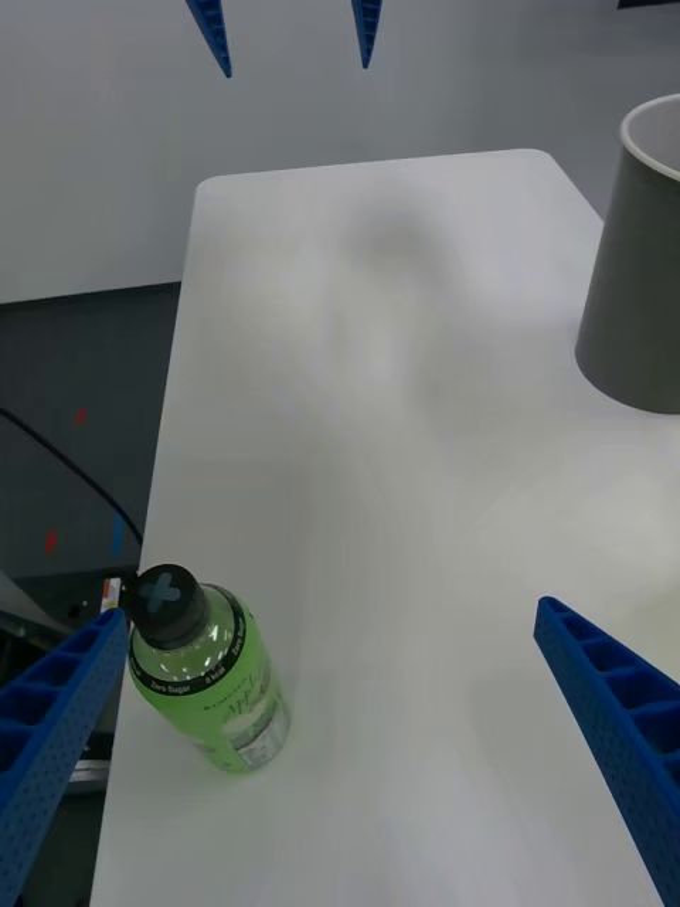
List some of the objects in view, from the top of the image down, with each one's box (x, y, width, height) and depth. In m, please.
- gray cup: [575, 95, 105, 319]; 0.526 m
- green bottle: [123, 564, 167, 208]; 0.247 m

